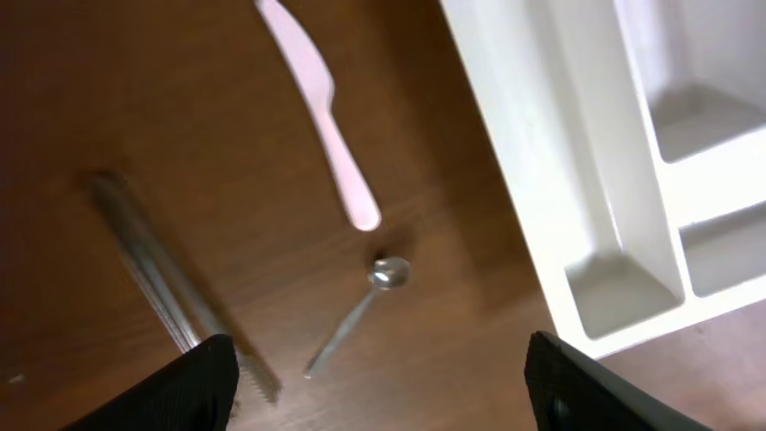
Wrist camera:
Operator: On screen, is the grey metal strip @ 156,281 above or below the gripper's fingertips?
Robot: above
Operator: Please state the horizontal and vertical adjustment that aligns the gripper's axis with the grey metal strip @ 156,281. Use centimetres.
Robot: left 18.4 and down 11.2
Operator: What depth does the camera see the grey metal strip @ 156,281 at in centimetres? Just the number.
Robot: 31.1
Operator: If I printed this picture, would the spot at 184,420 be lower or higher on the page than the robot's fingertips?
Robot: lower
